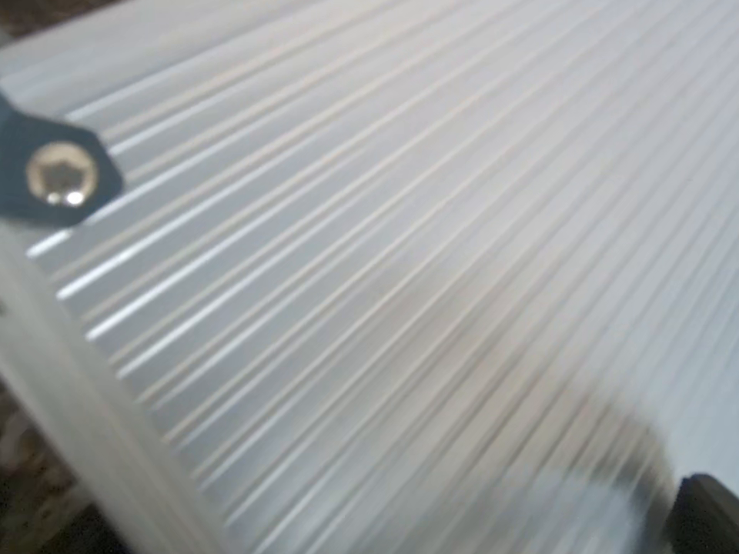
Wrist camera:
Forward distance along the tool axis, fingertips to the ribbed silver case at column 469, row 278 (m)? The ribbed silver case lies ahead of the gripper tips, along the gripper axis, by 0.009 meters.
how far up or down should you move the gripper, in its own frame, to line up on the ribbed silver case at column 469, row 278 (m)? The gripper's vertical error to the ribbed silver case at column 469, row 278, expressed in its own frame, is 0.041 meters up.
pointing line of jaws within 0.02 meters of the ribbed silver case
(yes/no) No
